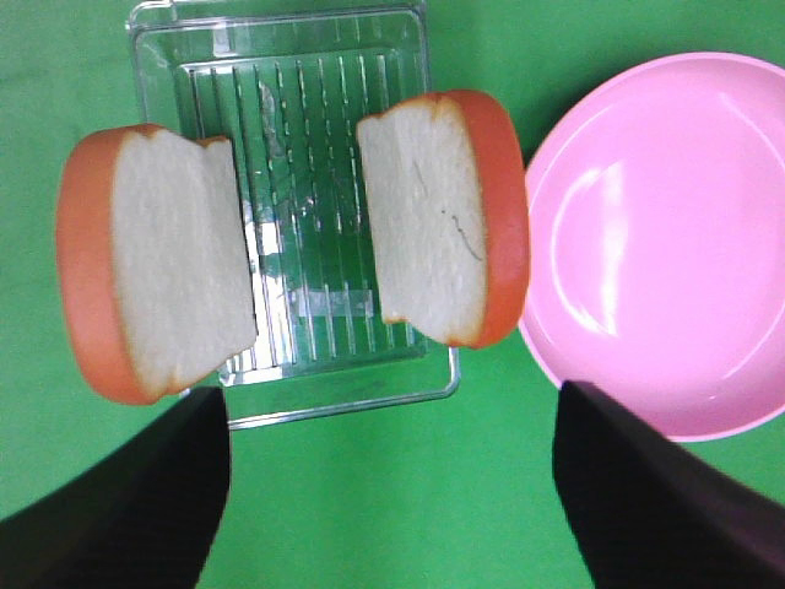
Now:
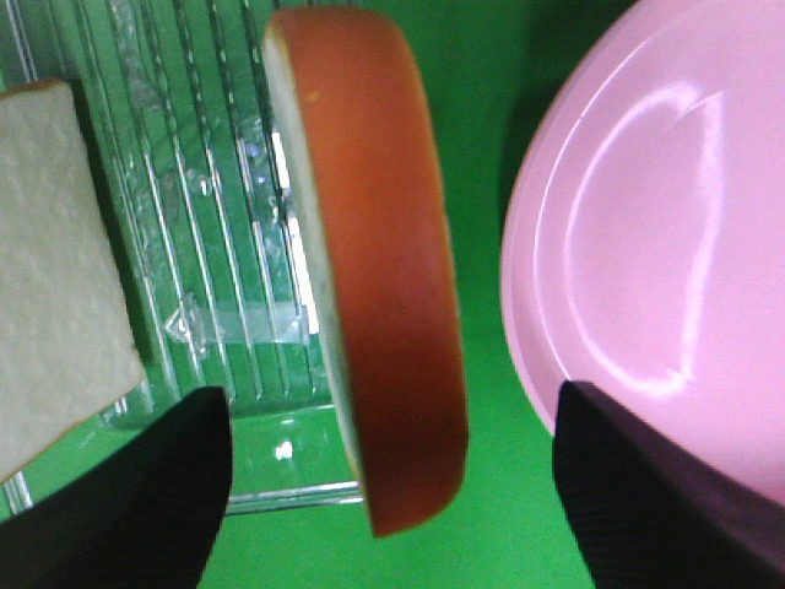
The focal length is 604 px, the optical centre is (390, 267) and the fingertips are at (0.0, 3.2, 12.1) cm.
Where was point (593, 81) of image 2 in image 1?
[552, 150]
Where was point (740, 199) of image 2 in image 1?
[636, 225]
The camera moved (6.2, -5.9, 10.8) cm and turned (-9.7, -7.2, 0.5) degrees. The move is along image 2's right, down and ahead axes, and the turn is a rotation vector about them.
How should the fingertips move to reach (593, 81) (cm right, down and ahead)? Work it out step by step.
In image 1: (552, 150)
Lens distortion: small
With the camera's turn undone = (552, 150) rotated by (9.7, 7.2, -0.5) degrees = (646, 29)
Parallax in x = 646 - 593 = 53 px
Pixels from centre = 646 - 390 = 256 px
Depth = (focal length * move right - pixels from centre * move ahead) / parallax = (604 * 6.2 - 256 * 10.8) / 53 = (3744.8 - 2764.8) / 53 = 980 / 53 = 18.5 cm
Right of the camera = (x - centre x) * depth / focal length = (593 - 390) * 18.5 / 604 = 6.2 cm
Down from the camera = (y - centre y) * depth / focal length = (81 - 267) * 18.5 / 604 = -5.7 cm
Offset = (right, down, depth) - fingertips = (6.2, -5.7, 18.5) - (0.0, 3.2, 12.1) = (6.2, -8.9, 6.4) cm
Would the fingertips close on that exact spot? no
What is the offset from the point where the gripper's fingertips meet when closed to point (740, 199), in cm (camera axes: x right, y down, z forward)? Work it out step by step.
In image 1: (636, 225)
Lens distortion: small
With the camera's turn undone = (636, 225) rotated by (9.7, 7.2, -0.5) degrees = (738, 111)
Parallax in y = 111 - 199 = -88 px
Pixels from centre = 111 - 267 = -156 px
Depth = (focal length * move down - pixels from centre * move ahead) / parallax = (604 * (-5.9) - (-156) * 10.8) / (-88) = (-3563.6 - (-1684.8)) / (-88) = -1878.8 / (-88) = 21.3 cm
Right of the camera = (x - centre x) * depth / focal length = (740 - 390) * 21.3 / 604 = 12.3 cm
Down from the camera = (y - centre y) * depth / focal length = (199 - 267) * 21.3 / 604 = -2.4 cm
Offset = (right, down, depth) - fingertips = (12.3, -2.4, 21.3) - (0.0, 3.2, 12.1) = (12.3, -5.6, 9.2) cm
Would the fingertips close on that exact spot? no
